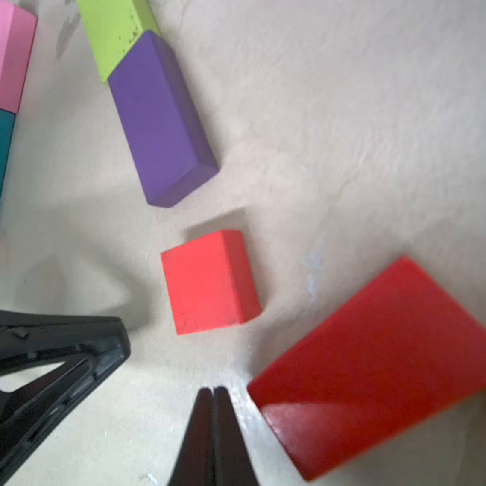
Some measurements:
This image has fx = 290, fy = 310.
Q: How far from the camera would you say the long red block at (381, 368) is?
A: 0.073 m
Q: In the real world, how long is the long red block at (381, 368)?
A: 0.060 m
